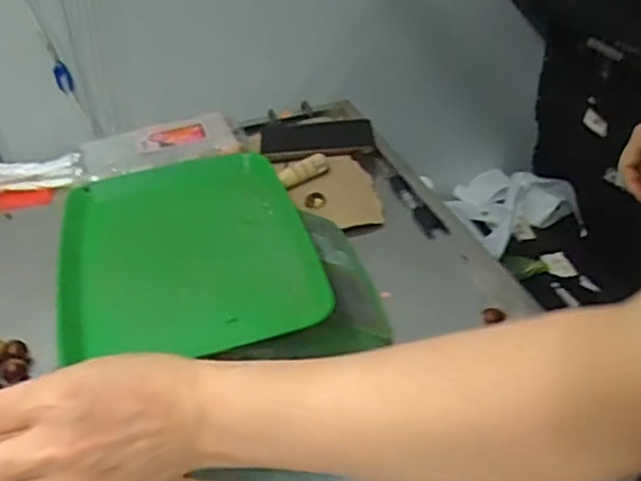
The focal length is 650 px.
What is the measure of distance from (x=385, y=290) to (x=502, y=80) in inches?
27.06

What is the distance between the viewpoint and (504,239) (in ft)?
3.69

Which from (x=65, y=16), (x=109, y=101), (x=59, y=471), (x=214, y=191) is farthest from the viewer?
(x=109, y=101)

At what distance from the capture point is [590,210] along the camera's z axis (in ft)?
3.68

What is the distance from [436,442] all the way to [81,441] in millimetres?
162

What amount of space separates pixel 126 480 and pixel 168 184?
428 mm

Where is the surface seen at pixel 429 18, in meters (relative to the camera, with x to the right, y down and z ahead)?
(0.170, -0.348, 1.012)

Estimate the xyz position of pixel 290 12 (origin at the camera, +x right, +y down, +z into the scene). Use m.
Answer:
(-0.051, -0.389, 1.101)

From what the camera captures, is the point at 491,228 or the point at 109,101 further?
the point at 491,228

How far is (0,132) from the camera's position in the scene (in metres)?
0.91

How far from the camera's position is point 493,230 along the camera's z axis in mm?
1148

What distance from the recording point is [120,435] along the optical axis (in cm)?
30.6

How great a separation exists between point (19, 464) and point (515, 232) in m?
1.01

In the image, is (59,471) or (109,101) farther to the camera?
(109,101)

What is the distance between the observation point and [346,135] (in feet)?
3.16

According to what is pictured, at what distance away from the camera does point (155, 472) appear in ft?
1.04

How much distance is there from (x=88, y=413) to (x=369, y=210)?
57.2cm

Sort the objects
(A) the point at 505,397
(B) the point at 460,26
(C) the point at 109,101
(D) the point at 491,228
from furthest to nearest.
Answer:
(D) the point at 491,228 > (B) the point at 460,26 > (C) the point at 109,101 > (A) the point at 505,397

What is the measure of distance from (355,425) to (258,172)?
0.45m

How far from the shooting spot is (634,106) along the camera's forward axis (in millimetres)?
1005

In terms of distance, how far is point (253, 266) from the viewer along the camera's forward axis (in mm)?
581

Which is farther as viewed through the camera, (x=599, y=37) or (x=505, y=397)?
(x=599, y=37)

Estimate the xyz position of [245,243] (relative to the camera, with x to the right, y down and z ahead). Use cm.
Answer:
(-7.1, 0.3, 61.3)
